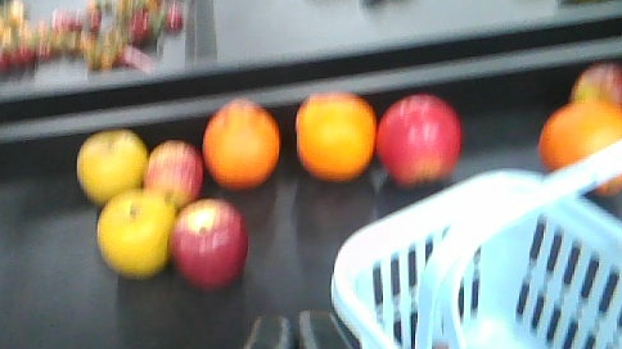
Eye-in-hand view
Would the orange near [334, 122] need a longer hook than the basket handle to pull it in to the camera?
yes
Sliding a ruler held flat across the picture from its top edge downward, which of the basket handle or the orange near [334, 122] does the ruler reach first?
the orange
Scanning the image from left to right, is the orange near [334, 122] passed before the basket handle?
yes
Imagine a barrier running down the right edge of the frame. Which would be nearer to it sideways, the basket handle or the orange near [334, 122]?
the basket handle
